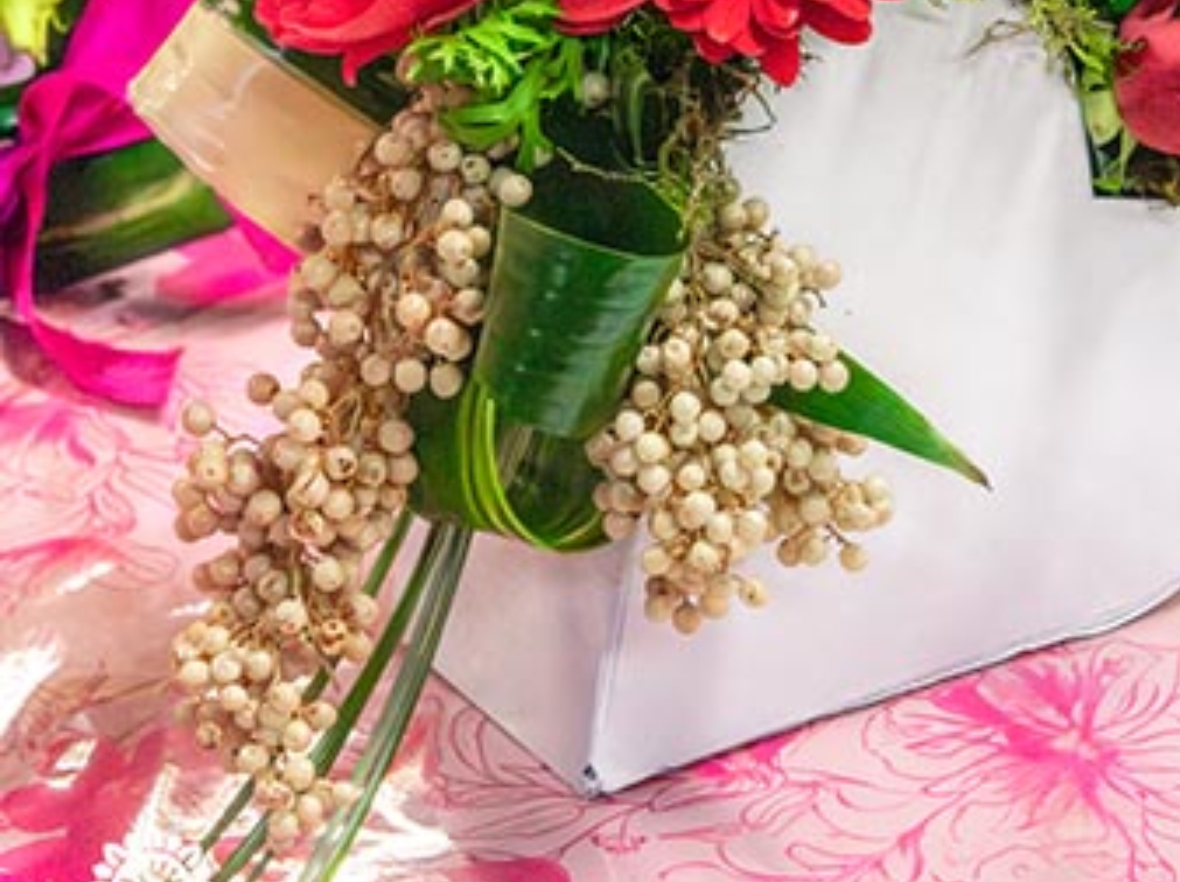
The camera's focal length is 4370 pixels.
What's the actual width across the heart-shaped wooden pot? In cm, please.

18.3 cm or so.

Need the white berry cluster seen at (330, 456)'s length. In cm, please.

Probably 15.7 cm.

